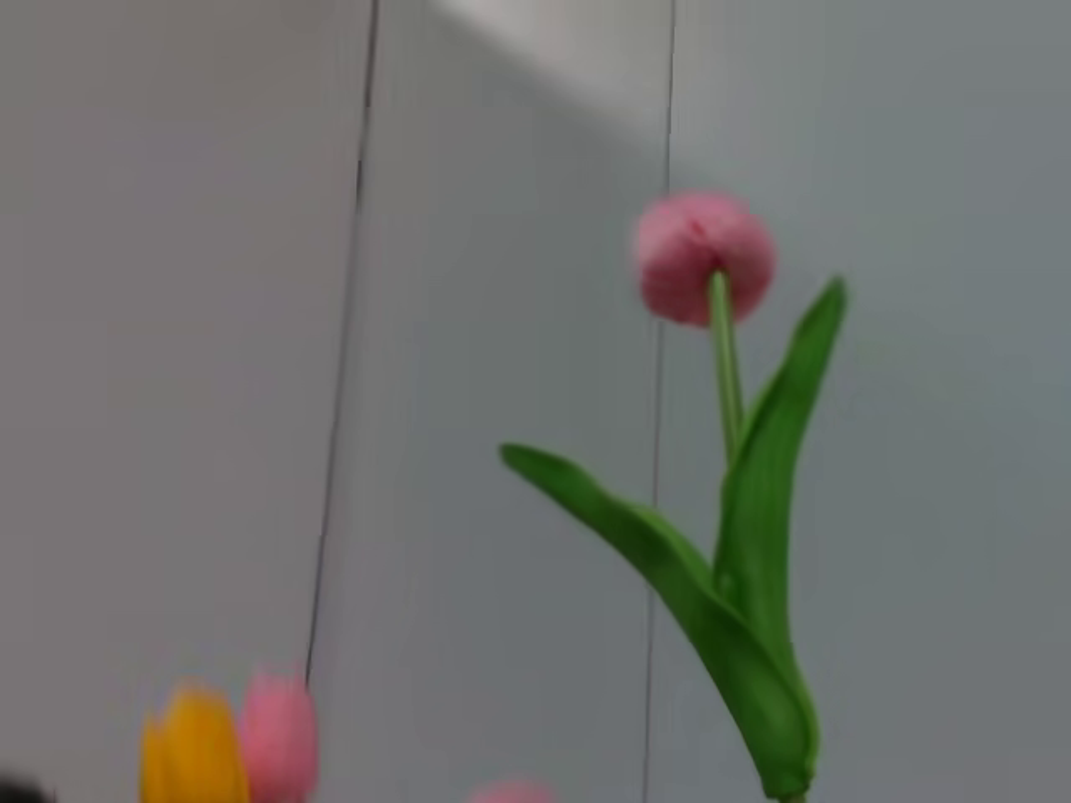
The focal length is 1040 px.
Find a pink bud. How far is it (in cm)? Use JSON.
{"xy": [276, 723], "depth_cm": 36.2}
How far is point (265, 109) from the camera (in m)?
0.897
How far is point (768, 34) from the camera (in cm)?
70.1
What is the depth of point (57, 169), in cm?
78.7
